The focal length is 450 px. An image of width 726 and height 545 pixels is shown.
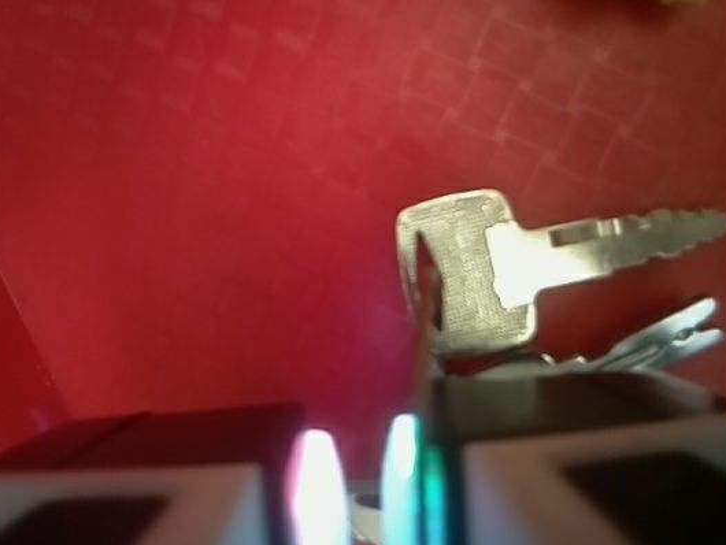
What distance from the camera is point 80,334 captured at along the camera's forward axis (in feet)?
0.295

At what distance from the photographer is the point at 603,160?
66 mm

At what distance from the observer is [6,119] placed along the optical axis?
82mm

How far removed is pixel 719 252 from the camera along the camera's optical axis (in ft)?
0.215

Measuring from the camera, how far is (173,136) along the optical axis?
0.077 m

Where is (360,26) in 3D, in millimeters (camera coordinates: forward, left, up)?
(68, 0, 37)

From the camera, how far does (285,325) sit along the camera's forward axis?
8.1 centimetres

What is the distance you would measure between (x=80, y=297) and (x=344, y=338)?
0.178 ft

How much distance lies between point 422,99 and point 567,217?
29mm

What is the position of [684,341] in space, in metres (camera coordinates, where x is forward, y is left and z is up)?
(0.066, -0.049, -0.010)

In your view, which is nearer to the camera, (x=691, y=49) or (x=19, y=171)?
(x=691, y=49)

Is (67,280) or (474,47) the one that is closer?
(474,47)

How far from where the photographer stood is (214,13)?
7.1 cm

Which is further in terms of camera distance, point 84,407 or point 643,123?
point 84,407

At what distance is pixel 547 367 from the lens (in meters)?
0.073

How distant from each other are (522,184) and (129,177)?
0.221ft

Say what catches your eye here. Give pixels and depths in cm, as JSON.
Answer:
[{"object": "keys", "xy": [549, 267], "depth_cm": 6.9}]
